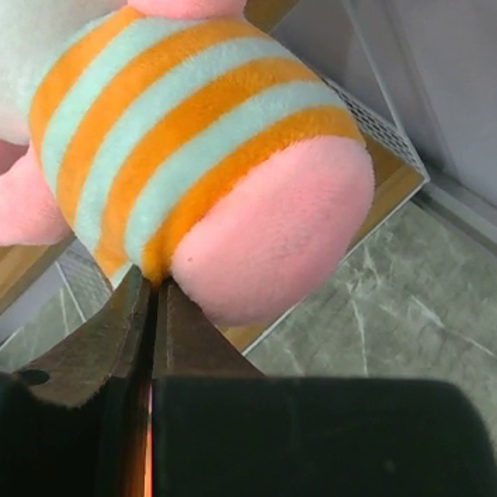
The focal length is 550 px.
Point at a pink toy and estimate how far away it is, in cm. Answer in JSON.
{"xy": [72, 3], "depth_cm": 13.9}
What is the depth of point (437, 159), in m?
0.457
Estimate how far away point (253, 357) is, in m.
0.480
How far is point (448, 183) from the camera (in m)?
0.457
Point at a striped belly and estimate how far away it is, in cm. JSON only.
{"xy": [156, 111], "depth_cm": 12.5}
